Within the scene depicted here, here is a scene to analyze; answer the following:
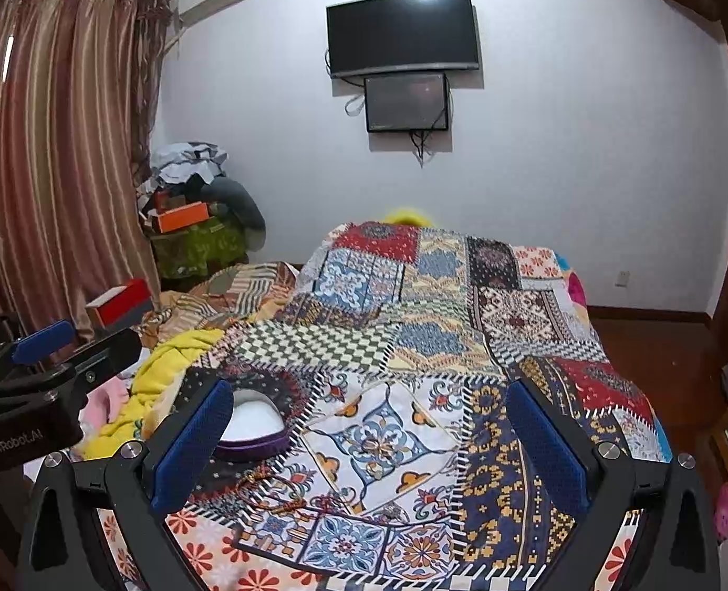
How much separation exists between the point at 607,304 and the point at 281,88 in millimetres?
2214

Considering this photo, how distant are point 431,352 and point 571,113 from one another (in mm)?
1476

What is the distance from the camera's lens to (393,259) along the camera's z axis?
2.906ft

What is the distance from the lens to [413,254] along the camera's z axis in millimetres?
905

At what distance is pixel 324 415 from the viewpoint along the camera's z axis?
0.391 m

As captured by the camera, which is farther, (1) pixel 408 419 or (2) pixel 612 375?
(2) pixel 612 375

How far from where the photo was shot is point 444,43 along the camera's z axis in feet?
3.723

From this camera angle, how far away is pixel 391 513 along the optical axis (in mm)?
264

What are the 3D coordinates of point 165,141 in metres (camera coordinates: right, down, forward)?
(-1.414, -1.086, 1.809)

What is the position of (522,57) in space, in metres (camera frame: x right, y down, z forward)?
(0.756, -1.127, 1.098)

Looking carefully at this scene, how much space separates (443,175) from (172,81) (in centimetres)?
195.4

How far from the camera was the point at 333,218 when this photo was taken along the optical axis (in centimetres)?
175.7

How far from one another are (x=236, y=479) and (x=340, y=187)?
5.189ft

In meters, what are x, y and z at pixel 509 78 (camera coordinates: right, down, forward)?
(0.686, -1.024, 1.171)

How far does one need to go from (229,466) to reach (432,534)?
8.92 inches

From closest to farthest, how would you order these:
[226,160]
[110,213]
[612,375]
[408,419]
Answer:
1. [408,419]
2. [612,375]
3. [110,213]
4. [226,160]

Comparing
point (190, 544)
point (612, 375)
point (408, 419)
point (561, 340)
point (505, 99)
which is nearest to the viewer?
point (190, 544)

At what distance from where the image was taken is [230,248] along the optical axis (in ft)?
5.839

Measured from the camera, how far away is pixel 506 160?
1.363 meters

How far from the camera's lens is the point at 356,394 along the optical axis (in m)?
0.403

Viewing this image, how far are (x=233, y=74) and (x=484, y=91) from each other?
1.432 metres

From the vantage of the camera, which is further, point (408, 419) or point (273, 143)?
point (273, 143)

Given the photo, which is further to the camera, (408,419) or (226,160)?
(226,160)
